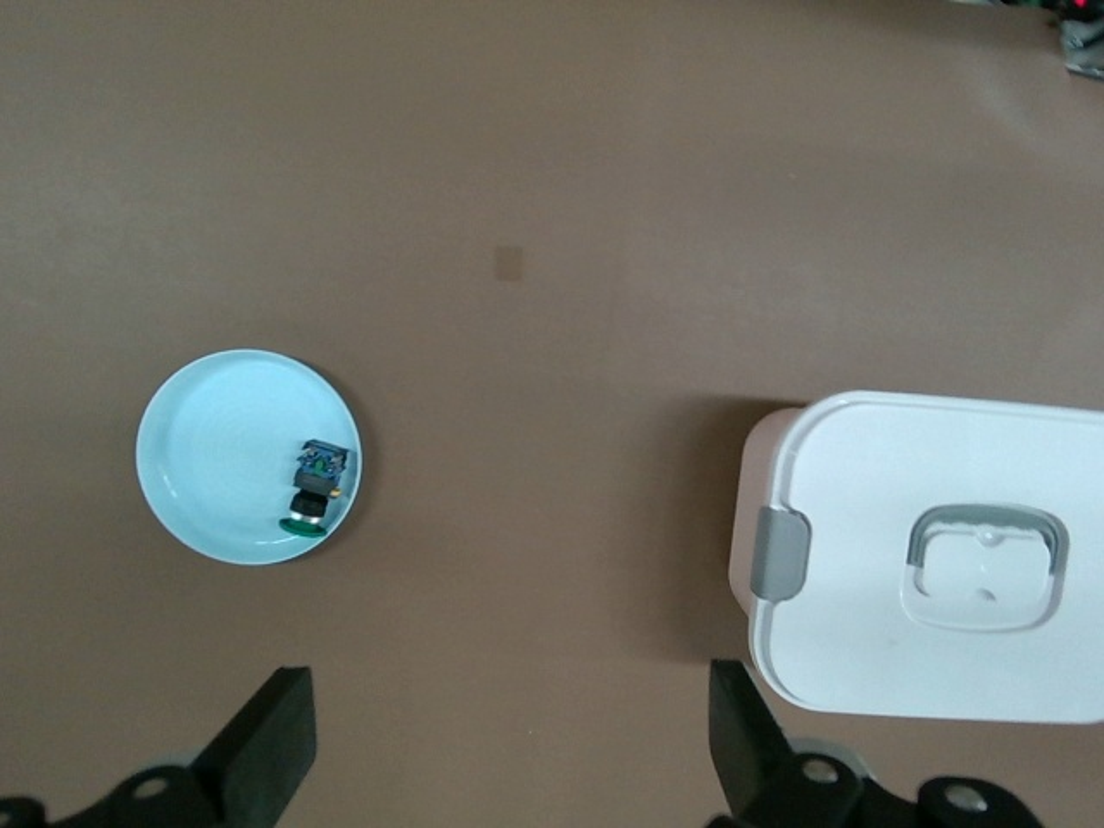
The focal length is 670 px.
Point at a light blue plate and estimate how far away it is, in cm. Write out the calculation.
Location: (225, 430)
Endpoints: (248, 351), (248, 563)
Apparent size = 563 - 351 = 212 px
Physical size: about 18.3 cm
Distance = focal length * physical size / apparent size = 670 * 18.3 / 212 = 57.8 cm
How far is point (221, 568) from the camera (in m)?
0.590
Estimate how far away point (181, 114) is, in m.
0.543
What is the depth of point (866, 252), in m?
0.602
